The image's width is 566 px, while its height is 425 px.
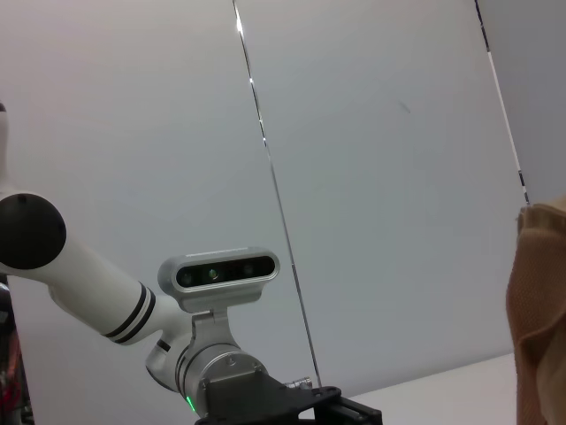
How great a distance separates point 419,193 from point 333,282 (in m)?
0.209

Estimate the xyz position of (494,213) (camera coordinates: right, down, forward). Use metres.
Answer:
(0.348, 0.000, 0.912)

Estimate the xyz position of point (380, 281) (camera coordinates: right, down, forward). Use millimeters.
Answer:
(149, 110, 873)

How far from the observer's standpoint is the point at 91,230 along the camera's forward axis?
808 mm

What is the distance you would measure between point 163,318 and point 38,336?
387mm

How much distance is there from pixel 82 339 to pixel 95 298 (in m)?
0.378

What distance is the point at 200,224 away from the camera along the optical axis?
2.744 feet

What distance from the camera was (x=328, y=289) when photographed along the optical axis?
859 millimetres

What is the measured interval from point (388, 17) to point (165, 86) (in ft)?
1.292

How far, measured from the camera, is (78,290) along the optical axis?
17.48 inches

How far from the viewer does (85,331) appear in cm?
78.5

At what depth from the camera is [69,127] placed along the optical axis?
818 millimetres

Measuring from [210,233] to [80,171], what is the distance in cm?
21.6

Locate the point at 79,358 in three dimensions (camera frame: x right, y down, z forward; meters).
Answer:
(-0.303, 0.209, 0.781)

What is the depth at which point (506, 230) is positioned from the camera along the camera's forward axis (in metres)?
0.912

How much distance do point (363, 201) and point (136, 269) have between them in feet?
1.231

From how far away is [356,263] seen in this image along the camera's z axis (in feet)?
2.853

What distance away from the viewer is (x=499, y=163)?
92.1 cm
